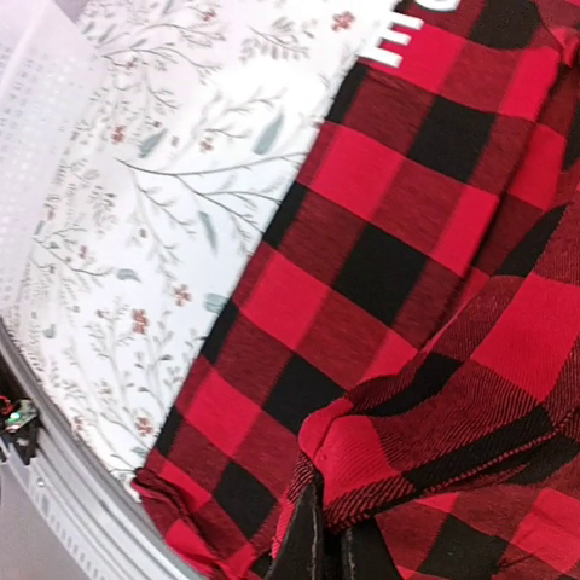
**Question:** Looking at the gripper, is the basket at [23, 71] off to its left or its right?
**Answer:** Left, no doubt.

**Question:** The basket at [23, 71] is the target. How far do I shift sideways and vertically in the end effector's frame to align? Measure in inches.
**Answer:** The in-plane displacement from the gripper axis to the basket at [23, 71] amounts to 9.6 in to the left and 5.6 in up.

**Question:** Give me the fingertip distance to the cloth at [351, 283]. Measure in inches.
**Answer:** The fingertips are 4.9 in from the cloth at [351, 283].

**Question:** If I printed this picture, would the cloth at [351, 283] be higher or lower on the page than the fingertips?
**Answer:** In the picture, the cloth at [351, 283] appears higher than the fingertips.

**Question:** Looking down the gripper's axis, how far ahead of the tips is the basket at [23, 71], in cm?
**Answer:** Still 22.6 cm.

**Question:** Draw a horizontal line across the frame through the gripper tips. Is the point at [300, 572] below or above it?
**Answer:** In the frame, the point at [300, 572] is below the gripper tips.

